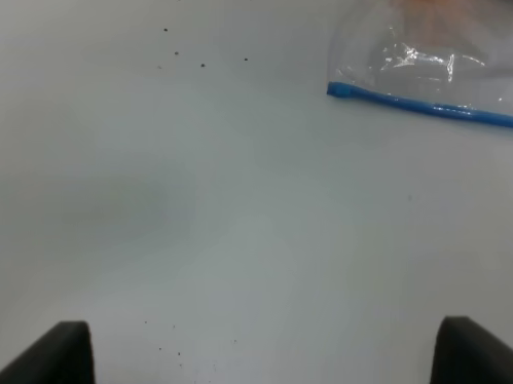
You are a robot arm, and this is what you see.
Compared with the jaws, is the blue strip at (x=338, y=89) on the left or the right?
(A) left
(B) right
(B) right

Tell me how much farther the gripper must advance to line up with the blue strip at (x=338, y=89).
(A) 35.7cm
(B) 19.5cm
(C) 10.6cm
(A) 35.7cm

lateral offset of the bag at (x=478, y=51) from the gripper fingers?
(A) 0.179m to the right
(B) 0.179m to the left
(A) 0.179m to the right

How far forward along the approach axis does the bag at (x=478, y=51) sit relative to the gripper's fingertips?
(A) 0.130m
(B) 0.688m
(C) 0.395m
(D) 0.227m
(C) 0.395m

